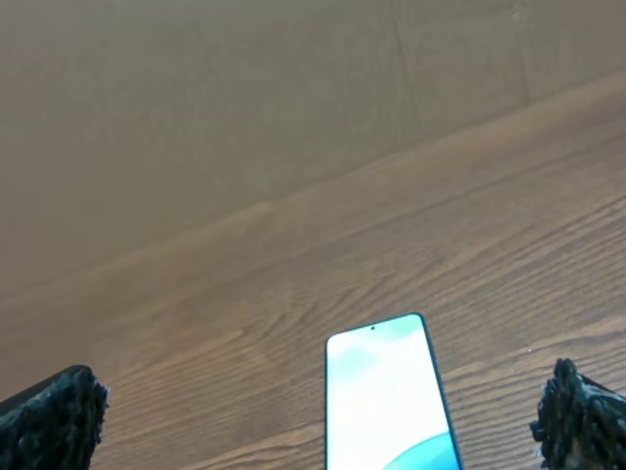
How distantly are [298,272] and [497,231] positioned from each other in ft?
0.618

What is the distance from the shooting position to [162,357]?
42.2 cm

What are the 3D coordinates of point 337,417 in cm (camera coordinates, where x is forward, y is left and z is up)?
(29.3, -1.6, -11.5)

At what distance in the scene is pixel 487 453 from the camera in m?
0.246

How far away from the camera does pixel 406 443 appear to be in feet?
0.850

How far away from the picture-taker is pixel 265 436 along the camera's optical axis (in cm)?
30.8

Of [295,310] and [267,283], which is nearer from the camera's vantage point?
[295,310]

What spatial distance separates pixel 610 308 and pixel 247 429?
0.828 ft

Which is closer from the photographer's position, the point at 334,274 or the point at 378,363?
the point at 378,363

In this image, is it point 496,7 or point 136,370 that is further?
point 496,7

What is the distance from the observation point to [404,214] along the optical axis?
47.7 cm

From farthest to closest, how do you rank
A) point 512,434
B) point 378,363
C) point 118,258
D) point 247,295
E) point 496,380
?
point 118,258
point 247,295
point 378,363
point 496,380
point 512,434

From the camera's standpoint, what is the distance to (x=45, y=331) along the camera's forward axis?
547mm

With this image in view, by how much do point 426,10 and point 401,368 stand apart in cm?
43.7

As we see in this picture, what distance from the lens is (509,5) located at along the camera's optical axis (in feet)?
1.798

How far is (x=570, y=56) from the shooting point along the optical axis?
580 millimetres

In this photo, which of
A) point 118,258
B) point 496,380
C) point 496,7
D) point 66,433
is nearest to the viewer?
point 66,433

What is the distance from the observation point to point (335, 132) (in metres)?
0.603

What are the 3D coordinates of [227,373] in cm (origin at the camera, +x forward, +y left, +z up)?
(37.4, 6.8, -11.0)

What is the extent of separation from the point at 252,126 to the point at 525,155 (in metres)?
0.325

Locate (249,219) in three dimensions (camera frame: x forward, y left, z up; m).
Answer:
(0.603, 0.080, 0.019)

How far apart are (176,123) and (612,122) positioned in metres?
0.502

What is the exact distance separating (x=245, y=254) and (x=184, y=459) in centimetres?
24.7
